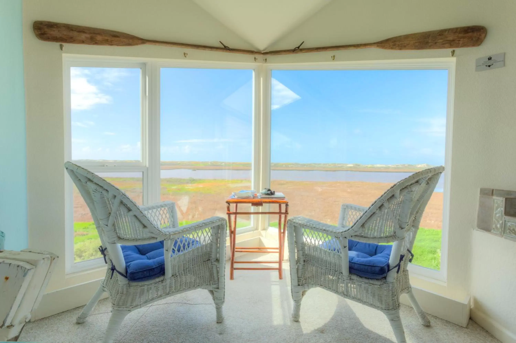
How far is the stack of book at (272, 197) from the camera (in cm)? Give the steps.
Edge pixels: (258, 195), (285, 196)
Physical span: about 24.6 cm
Apparent span = sqrt((285 - 258)^2 + (196 - 195)^2) = 27 px
Focal length: about 270 px
Depth = focal length * physical span / apparent span = 270 * 24.6 / 27 = 246.0 cm
